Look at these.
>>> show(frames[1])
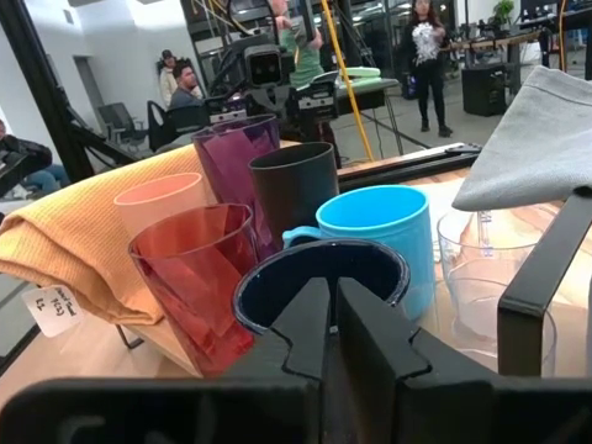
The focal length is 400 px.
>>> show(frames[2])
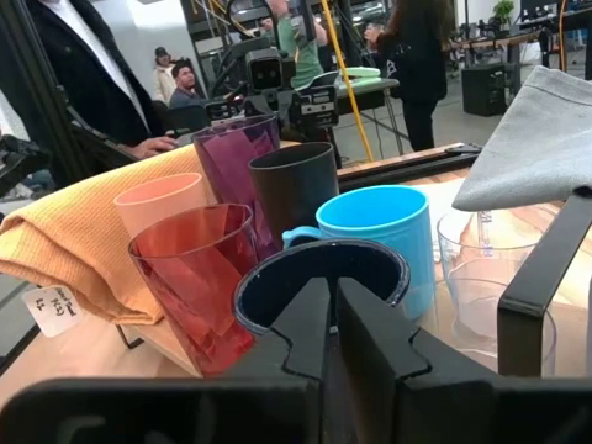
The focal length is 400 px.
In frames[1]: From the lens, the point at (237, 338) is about 28 cm away.
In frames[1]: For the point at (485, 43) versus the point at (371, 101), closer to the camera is the point at (371, 101).
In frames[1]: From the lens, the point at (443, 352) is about 7 cm away.
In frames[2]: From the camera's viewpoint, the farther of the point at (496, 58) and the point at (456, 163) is the point at (496, 58).
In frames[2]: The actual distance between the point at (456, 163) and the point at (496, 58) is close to 485 cm.
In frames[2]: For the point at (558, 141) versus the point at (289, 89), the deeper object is the point at (289, 89).
